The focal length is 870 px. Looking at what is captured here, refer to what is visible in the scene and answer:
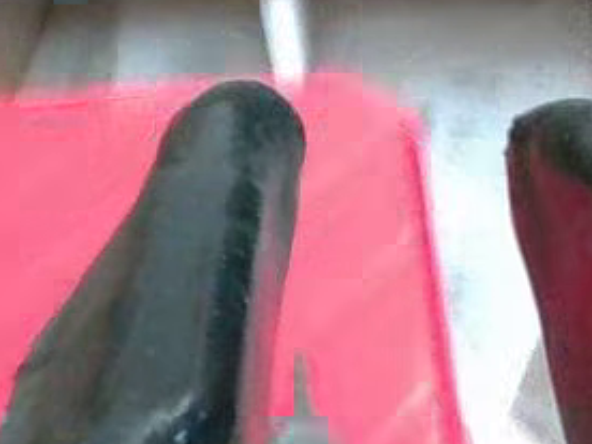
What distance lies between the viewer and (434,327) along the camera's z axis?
33.4 centimetres

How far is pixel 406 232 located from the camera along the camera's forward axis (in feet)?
1.209

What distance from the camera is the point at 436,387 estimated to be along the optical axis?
31.7 centimetres

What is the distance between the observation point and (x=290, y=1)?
3.087ft

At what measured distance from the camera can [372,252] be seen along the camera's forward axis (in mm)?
364

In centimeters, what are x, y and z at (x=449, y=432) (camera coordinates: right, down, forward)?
(5.3, 7.3, 30.4)

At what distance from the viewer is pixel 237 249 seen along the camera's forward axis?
0.069m

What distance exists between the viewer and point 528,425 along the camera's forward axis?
31.71 inches

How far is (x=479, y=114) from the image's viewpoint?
1115 mm

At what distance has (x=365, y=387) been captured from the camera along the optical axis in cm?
32.1
